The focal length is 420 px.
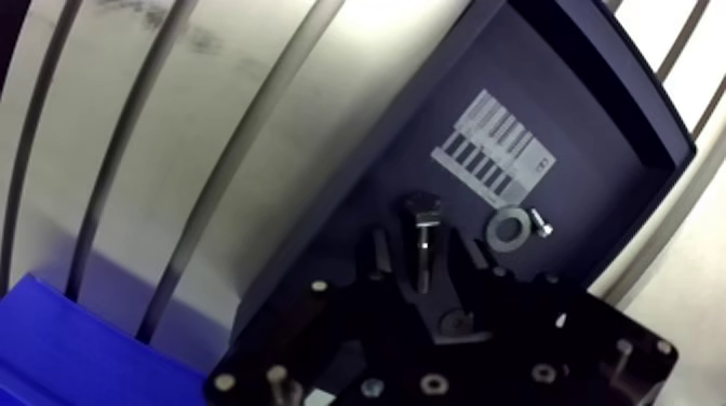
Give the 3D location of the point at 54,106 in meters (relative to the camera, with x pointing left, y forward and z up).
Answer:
(0.135, 0.152, 0.047)

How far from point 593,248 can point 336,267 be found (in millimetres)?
130

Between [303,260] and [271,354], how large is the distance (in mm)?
86

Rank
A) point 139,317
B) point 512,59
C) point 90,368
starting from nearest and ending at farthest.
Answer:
1. point 512,59
2. point 90,368
3. point 139,317

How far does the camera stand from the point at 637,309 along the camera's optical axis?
0.21 metres

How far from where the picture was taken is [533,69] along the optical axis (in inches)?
6.05

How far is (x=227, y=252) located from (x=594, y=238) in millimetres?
183

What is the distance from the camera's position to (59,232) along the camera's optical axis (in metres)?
0.18

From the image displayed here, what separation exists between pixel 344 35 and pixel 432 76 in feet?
0.13

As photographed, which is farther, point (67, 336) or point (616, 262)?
point (616, 262)

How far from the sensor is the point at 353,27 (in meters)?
0.15

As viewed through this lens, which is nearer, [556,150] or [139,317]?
[556,150]

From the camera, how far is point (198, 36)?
0.15 m

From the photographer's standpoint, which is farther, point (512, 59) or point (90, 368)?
point (90, 368)

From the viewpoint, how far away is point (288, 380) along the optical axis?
0.317ft

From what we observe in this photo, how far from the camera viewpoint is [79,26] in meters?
0.14

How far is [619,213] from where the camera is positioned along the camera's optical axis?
0.18m

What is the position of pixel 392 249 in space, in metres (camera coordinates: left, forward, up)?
(-0.020, 0.183, -0.019)

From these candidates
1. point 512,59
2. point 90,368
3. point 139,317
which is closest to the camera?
point 512,59

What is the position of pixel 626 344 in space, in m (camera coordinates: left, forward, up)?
(-0.079, 0.093, -0.039)

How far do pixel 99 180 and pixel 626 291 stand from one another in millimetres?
299

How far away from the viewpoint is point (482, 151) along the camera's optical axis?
0.549 ft
